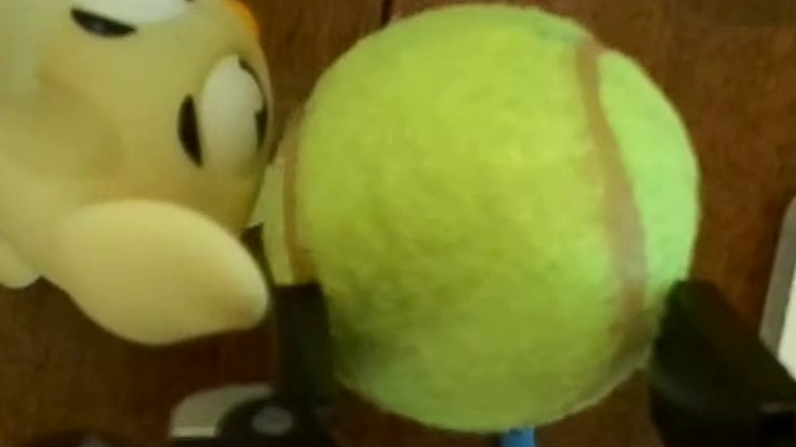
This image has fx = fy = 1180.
[request] Sweeping the green ball at pixel (x=480, y=191) closer to the cream rabbit toy at pixel (x=92, y=66): fingers go on which side of the green ball at pixel (x=480, y=191), left or right, in the camera view?
[reply] Right
[request] If your eyes travel down the frame, which of the green ball at pixel (x=480, y=191) or the cream rabbit toy at pixel (x=92, y=66) is the final one they meet?
[reply] The green ball
[request] When a scanner sweeps this picture from top to bottom, does it reach the cream rabbit toy at pixel (x=92, y=66) later than the green ball at pixel (x=480, y=191)?
[reply] No
[request] To increase the gap between the cream rabbit toy at pixel (x=92, y=66) and the green ball at pixel (x=480, y=191) by moving only the cream rabbit toy at pixel (x=92, y=66), do I sweep it right or left in the image?
[reply] Left
